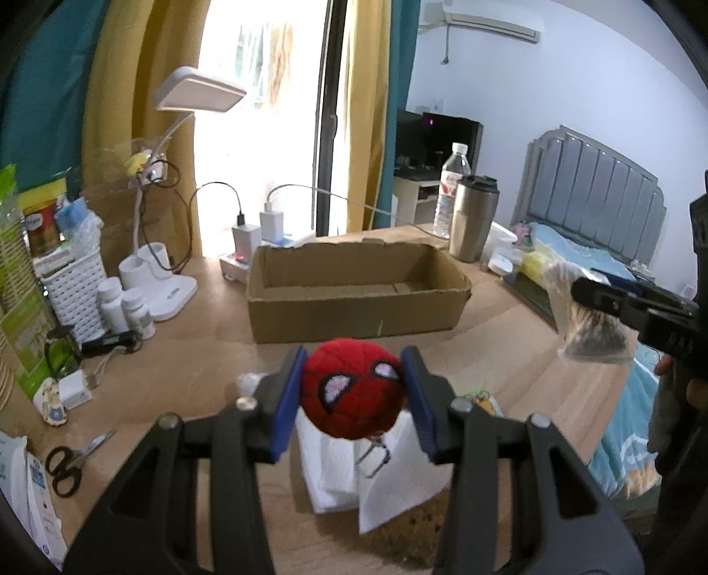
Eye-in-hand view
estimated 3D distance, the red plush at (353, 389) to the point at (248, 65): 181 centimeters
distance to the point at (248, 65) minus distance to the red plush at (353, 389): 103 centimeters
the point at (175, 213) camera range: 38 centimeters
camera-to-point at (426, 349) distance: 31 centimeters
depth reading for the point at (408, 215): 138 centimeters
